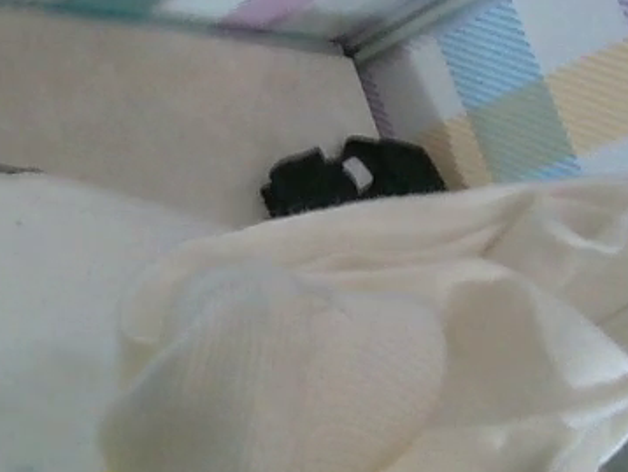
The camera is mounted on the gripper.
The range from the camera to the spot at column 614, row 64 is 699 mm.
The camera is separated from the spot at column 216, row 64 by 571 mm.
The straight-line distance between the spot at column 216, row 64 and the spot at column 176, row 204 is 151 mm.
Out of the spot at column 88, row 62 and the spot at column 251, row 57, closest to the camera is the spot at column 88, row 62.
The estimated depth of the spot at column 190, row 23 from the camera is 575 mm.
Relative to the spot at column 176, row 204, the spot at column 330, row 50 is further back by 278 mm.
